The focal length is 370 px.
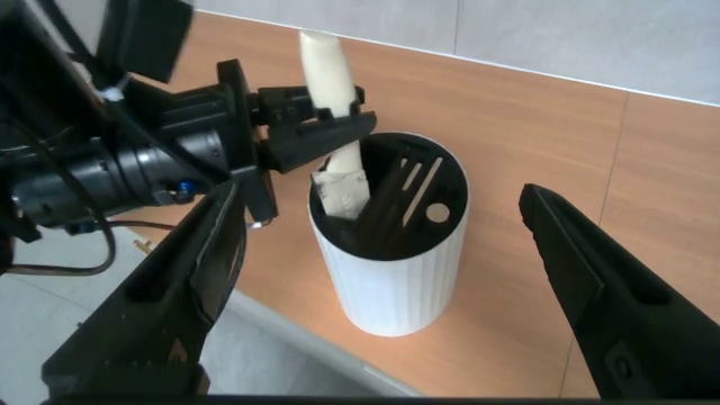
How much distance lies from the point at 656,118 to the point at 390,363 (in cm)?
57.1

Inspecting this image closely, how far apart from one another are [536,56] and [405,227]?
497 millimetres

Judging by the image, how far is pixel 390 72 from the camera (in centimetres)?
74.6

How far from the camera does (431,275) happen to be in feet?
1.09

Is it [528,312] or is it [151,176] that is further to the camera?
[528,312]

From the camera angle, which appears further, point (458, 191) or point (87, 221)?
point (458, 191)

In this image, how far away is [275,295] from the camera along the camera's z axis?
1.675 ft

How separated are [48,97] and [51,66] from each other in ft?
0.06

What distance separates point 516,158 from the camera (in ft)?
1.96

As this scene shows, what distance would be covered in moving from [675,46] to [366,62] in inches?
20.23

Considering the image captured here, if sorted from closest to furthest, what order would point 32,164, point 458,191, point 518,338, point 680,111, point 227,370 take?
point 32,164, point 458,191, point 518,338, point 680,111, point 227,370

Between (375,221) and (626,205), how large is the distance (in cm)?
42.1

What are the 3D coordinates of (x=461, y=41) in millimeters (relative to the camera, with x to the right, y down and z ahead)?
(195, -307, 687)

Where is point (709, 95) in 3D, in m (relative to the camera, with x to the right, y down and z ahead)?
(0.537, -0.166, 0.554)

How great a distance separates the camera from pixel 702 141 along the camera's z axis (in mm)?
563

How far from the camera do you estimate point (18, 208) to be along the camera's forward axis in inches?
8.84

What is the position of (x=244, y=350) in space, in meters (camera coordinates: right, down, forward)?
(-0.407, 0.527, 1.304)

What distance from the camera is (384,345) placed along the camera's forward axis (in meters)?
0.45

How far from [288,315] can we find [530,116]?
514mm

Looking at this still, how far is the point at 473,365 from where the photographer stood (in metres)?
0.42

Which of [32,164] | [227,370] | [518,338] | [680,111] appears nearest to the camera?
[32,164]

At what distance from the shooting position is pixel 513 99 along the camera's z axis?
2.153ft

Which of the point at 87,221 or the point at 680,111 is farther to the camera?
the point at 680,111
